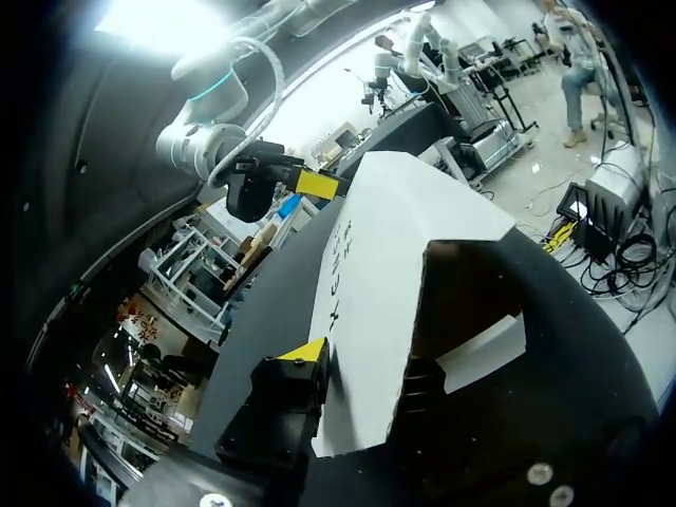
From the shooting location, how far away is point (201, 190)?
3.979 meters

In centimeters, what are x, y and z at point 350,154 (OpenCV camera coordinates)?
(1.9, -80.5, 155.3)

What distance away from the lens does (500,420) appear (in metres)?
0.072

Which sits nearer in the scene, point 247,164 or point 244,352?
point 247,164

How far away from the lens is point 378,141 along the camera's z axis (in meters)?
1.055

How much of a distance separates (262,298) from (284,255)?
0.655 ft

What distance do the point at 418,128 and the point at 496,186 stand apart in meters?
0.771

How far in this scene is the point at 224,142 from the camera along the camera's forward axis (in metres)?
0.248

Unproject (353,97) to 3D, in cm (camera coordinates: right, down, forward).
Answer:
(11.3, -323.2, 354.5)

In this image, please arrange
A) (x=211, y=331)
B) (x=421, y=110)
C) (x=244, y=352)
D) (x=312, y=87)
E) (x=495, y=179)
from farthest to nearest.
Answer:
(x=312, y=87) → (x=211, y=331) → (x=495, y=179) → (x=421, y=110) → (x=244, y=352)

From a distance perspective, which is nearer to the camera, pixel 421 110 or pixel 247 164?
pixel 247 164

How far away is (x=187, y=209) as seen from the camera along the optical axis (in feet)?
12.615

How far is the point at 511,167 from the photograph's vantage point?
1233mm

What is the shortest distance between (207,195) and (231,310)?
9.273 feet

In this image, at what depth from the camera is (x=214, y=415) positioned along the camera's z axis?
310mm

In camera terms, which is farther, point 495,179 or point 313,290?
point 495,179

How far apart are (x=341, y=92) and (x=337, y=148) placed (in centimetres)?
122.7

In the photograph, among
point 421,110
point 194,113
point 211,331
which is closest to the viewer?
point 194,113

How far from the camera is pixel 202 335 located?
8.554ft

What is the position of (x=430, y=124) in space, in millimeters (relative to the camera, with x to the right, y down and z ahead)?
(436, -722, 955)

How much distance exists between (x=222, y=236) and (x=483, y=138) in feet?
13.250

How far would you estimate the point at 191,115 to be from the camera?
25.4cm

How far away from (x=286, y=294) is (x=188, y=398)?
4.856 meters
